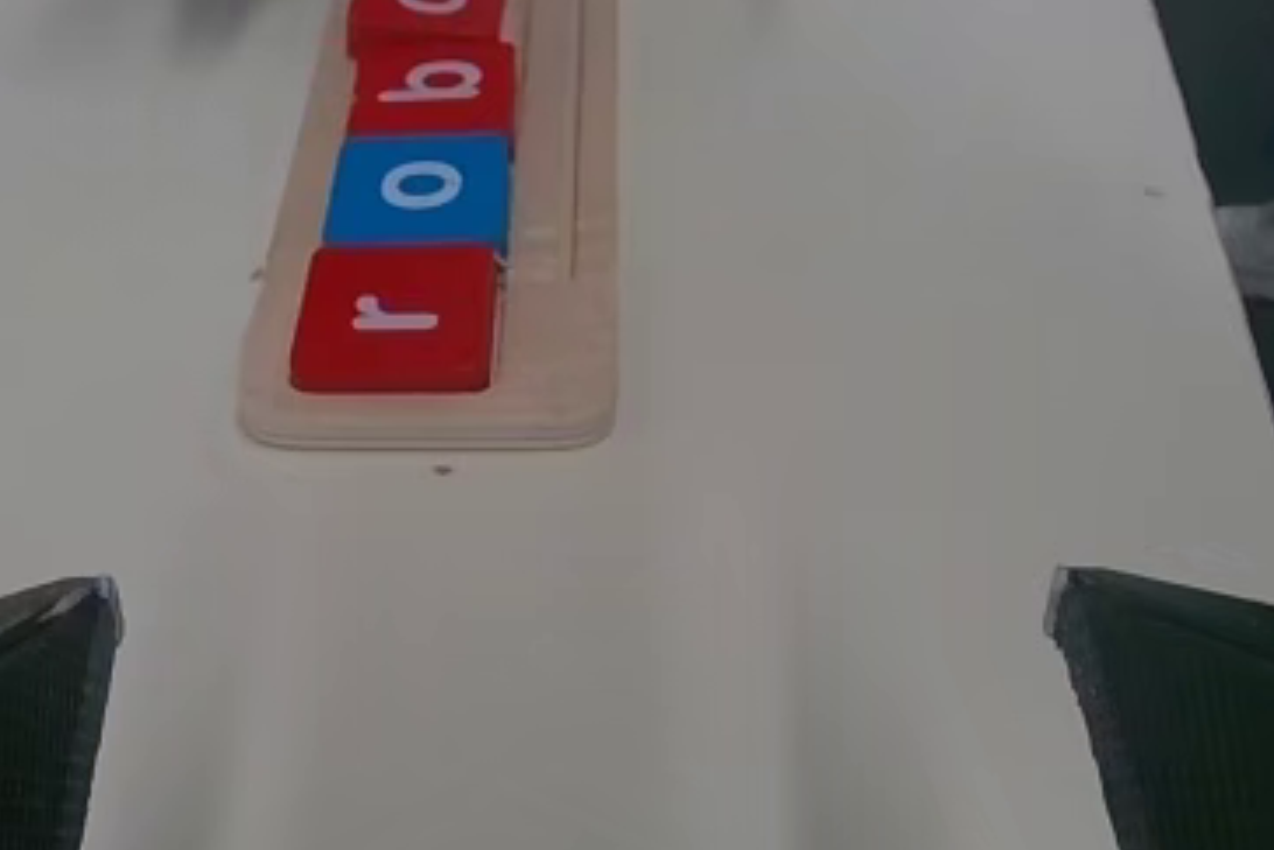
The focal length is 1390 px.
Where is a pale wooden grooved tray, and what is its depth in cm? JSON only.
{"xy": [554, 390], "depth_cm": 21.5}
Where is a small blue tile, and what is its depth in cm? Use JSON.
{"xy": [407, 190], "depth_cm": 24.2}
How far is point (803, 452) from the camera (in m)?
0.207
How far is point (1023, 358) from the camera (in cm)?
21.6
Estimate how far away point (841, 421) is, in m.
0.211
